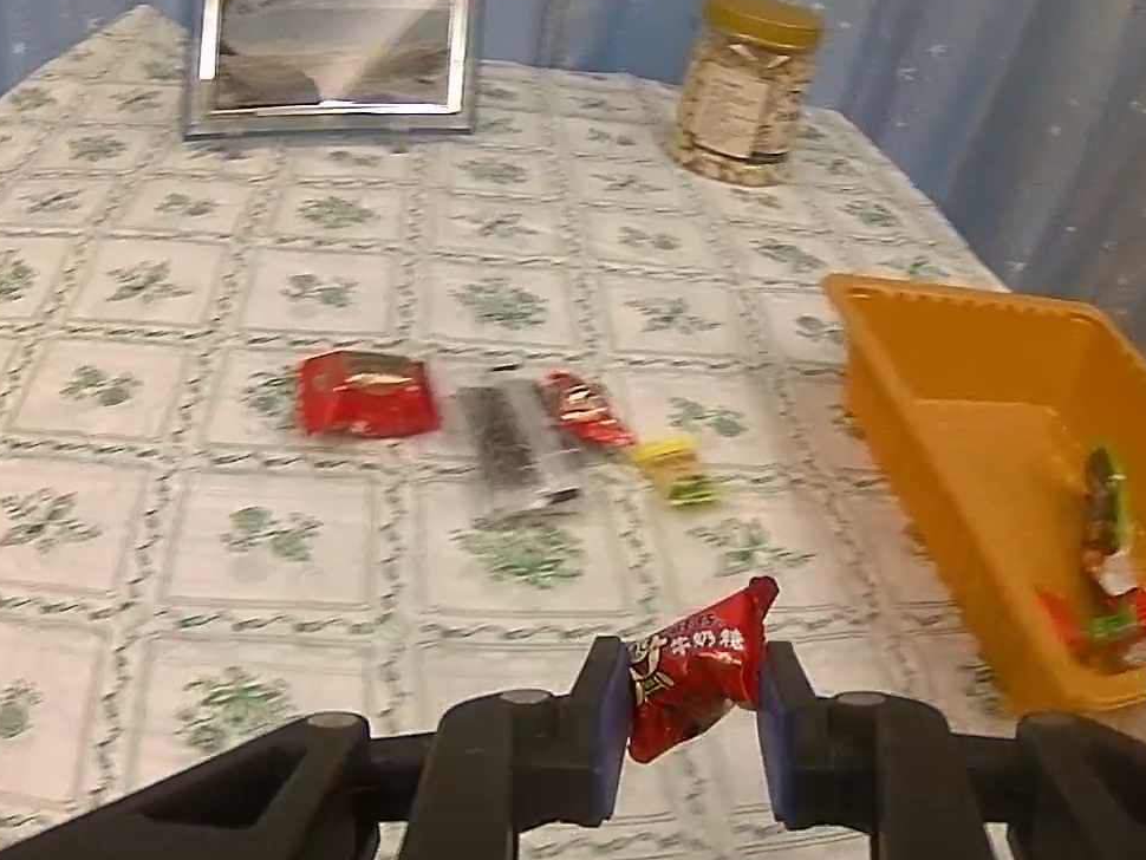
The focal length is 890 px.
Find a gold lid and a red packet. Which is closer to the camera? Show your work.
Gold lid: at (763, 20), depth ≈ 61.7 cm
Red packet: at (691, 670), depth ≈ 14.7 cm
Comparison: 14.7 < 61.7
Answer: red packet
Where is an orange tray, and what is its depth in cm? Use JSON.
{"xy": [980, 398], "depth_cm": 52.6}
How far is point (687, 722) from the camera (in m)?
0.146
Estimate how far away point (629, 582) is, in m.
0.357
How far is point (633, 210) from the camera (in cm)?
60.3
